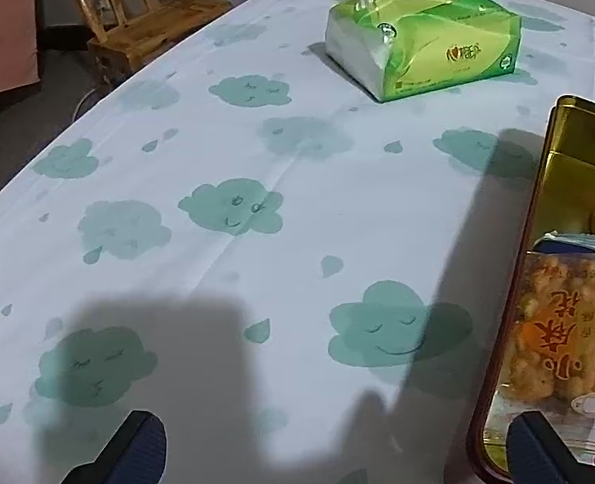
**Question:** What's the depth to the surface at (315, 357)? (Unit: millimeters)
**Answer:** 206

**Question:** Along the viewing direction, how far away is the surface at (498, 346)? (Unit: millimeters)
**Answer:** 149

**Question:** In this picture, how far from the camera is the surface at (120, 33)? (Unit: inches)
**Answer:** 50.9

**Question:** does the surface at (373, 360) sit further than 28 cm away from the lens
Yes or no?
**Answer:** no

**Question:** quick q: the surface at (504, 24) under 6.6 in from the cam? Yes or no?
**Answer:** no

